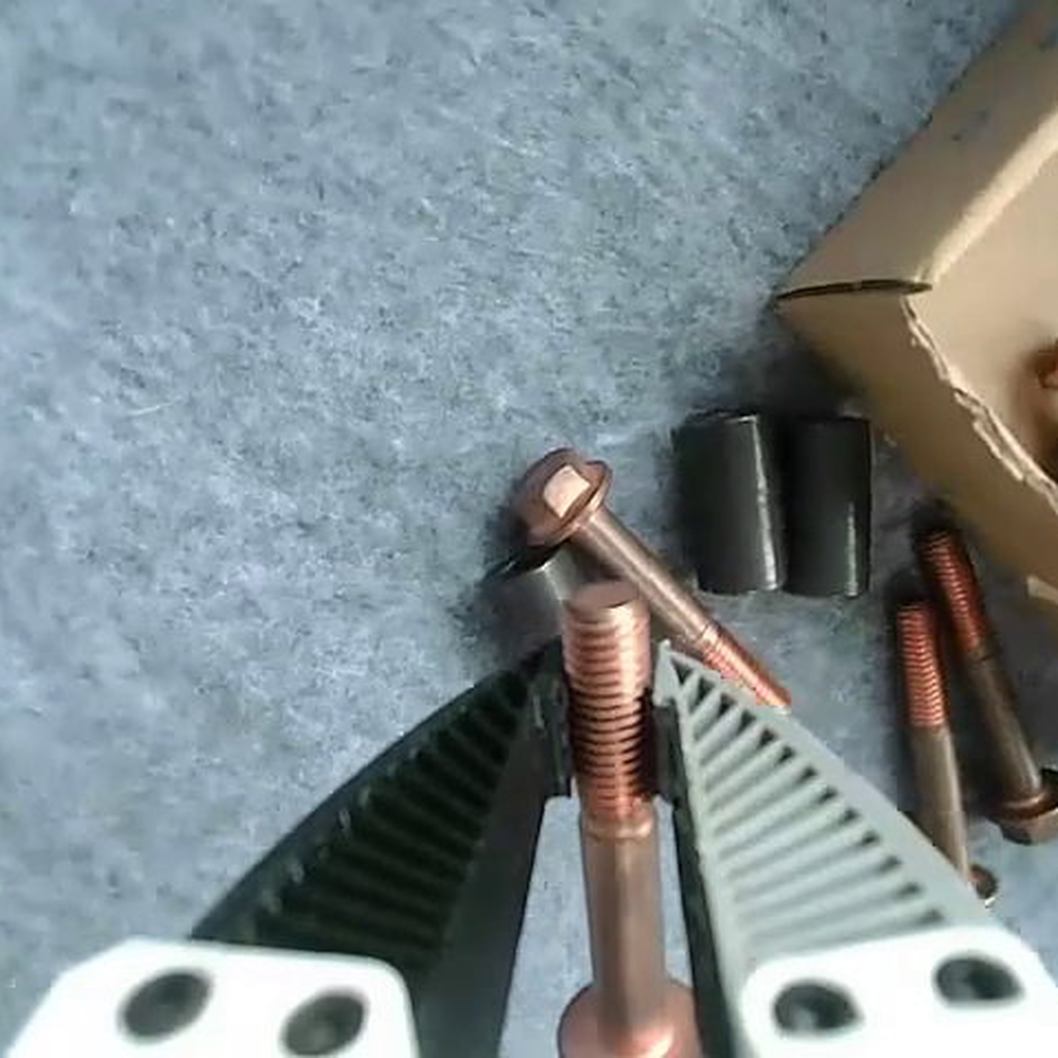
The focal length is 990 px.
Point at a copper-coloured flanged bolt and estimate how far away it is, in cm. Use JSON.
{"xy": [1034, 794], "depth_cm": 22.1}
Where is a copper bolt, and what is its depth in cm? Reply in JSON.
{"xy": [558, 501], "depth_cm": 17.9}
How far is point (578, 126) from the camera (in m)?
0.18
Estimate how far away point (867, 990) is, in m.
0.07
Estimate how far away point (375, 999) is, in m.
0.07
